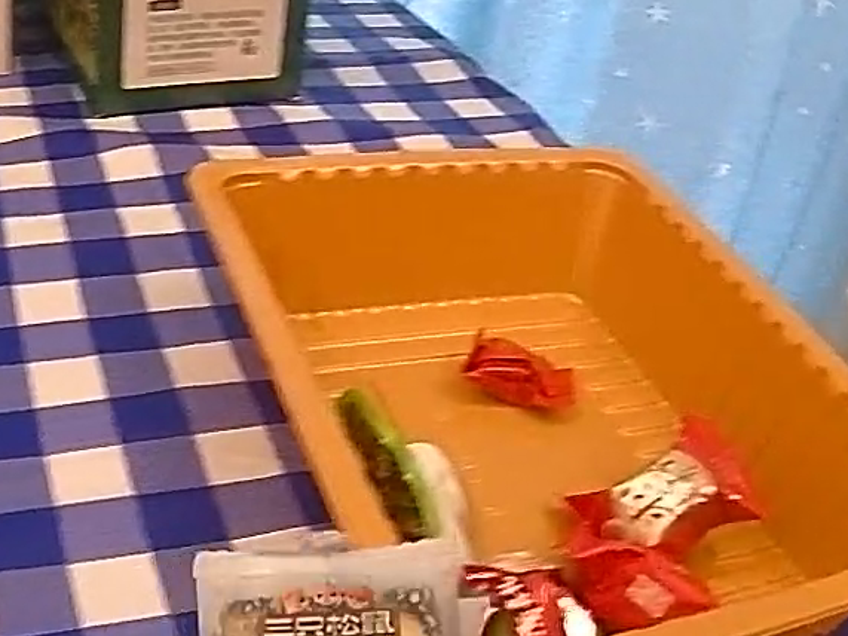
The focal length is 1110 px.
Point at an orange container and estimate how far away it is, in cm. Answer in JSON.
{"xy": [367, 266], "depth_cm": 48.4}
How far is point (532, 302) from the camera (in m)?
0.517
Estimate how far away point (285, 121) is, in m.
0.624
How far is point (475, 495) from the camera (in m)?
0.415
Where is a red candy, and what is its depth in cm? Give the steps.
Position in the image: (499, 367)
Edge pixels: (470, 350), (568, 403)
Apparent size = √((568 − 470)² + (403 − 350)²) = 111 px
Actual size ≈ 4.6 cm
Distance = focal length × actual size ÷ apparent size = 1110 × 4.6 ÷ 111 = 46.0 cm
